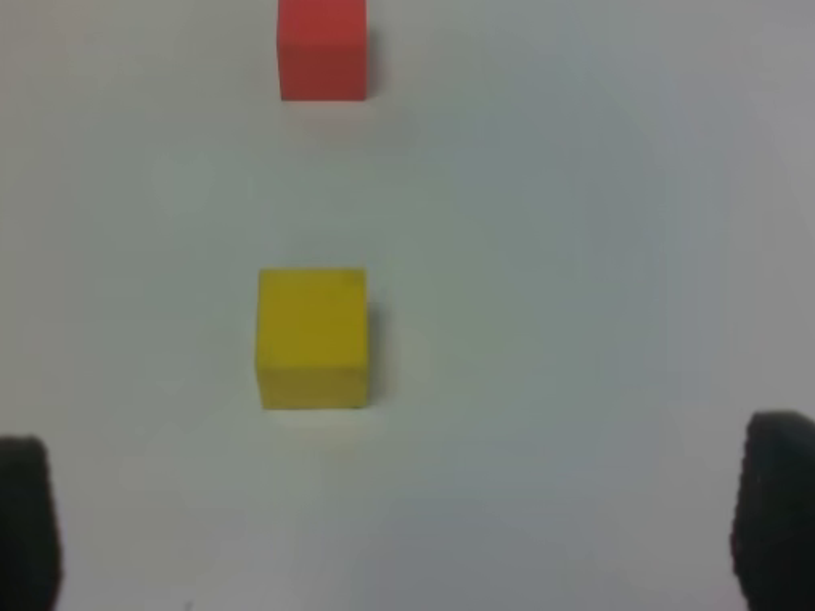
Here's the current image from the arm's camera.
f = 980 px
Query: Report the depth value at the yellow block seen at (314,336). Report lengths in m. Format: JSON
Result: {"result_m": 0.350}
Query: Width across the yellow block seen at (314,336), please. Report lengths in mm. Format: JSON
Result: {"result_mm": 40}
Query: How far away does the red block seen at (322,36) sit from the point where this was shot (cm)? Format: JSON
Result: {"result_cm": 43.1}
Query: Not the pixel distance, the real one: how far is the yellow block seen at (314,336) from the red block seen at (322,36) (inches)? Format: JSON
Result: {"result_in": 5.8}
